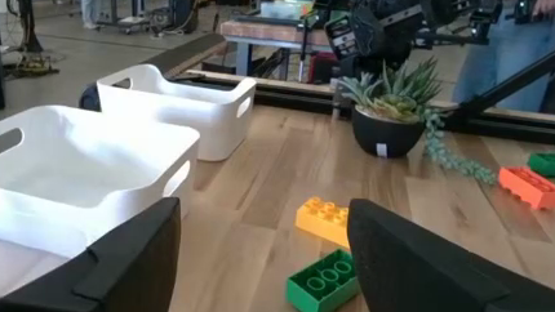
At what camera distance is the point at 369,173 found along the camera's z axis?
1.803 ft

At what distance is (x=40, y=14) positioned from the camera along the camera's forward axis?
5091mm

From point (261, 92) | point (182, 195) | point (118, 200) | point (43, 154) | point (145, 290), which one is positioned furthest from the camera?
point (261, 92)

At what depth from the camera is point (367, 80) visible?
61.1 cm

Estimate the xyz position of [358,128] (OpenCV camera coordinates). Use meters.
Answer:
(0.111, -0.039, 0.604)

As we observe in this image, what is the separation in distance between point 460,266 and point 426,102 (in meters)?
0.566

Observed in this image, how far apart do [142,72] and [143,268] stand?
610 mm

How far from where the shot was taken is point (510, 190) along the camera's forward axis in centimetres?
53.8

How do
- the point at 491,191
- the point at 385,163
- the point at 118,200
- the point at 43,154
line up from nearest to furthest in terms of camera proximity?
1. the point at 118,200
2. the point at 43,154
3. the point at 491,191
4. the point at 385,163

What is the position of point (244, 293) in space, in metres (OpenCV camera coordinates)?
(-0.027, 0.108, 0.330)

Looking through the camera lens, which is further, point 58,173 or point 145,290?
point 58,173

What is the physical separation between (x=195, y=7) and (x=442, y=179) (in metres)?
4.979

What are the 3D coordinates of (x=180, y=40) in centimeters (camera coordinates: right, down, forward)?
(-119.2, -140.4, 496.6)

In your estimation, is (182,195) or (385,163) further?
(385,163)

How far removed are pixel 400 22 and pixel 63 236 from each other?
0.463m

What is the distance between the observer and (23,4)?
393.7 cm

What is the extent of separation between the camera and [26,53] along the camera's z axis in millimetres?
3965

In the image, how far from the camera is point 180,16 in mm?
5102

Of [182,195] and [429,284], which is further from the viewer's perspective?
[182,195]

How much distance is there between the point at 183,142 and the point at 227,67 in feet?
7.171

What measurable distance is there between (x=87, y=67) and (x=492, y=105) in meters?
4.029

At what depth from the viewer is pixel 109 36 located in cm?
504.8

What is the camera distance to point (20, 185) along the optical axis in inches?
16.31
